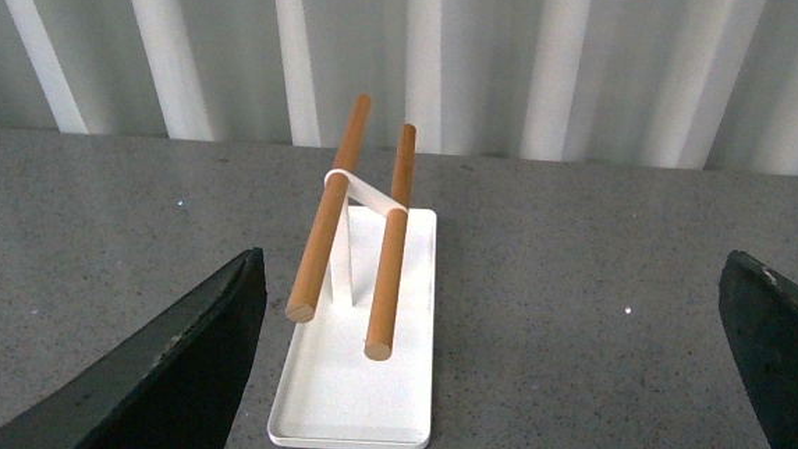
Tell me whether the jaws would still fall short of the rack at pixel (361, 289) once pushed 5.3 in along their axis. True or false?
true

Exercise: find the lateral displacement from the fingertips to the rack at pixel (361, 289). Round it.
Maybe 3 in to the left.

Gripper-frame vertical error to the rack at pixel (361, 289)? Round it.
Should be 10 in down.

